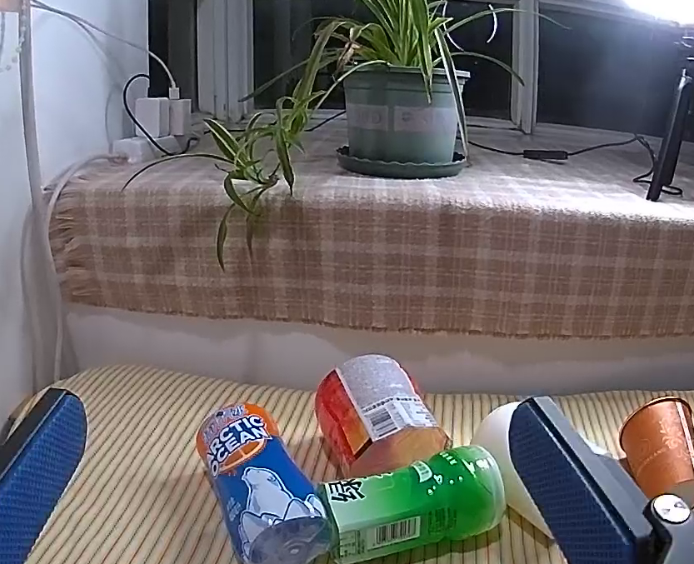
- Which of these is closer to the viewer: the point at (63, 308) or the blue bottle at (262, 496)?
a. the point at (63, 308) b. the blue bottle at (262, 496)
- b
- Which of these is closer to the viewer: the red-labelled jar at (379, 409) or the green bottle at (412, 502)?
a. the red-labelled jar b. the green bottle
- b
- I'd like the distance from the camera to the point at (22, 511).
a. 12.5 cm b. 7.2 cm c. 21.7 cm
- b
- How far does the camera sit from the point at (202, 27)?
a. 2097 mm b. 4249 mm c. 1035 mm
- c
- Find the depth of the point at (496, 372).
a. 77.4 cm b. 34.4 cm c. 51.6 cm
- c
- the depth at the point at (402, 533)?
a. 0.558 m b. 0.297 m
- b
